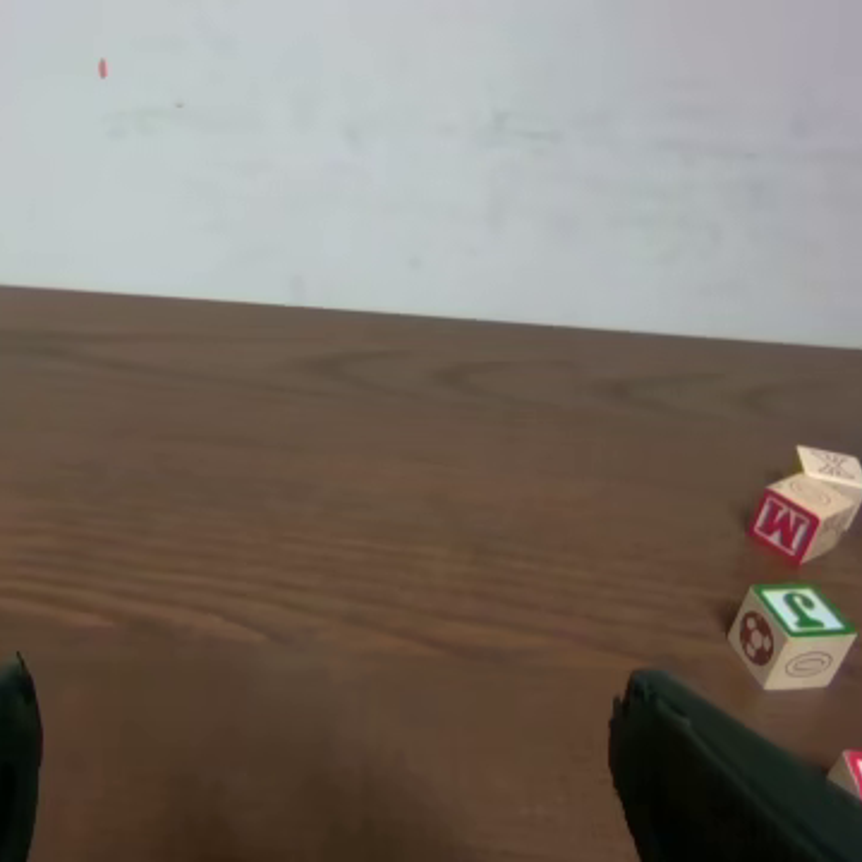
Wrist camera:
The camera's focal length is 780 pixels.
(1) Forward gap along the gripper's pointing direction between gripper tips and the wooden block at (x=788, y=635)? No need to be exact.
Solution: around 16cm
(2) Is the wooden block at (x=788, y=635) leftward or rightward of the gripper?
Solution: right
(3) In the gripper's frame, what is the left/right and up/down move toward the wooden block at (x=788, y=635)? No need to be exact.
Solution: right 18cm; down 13cm
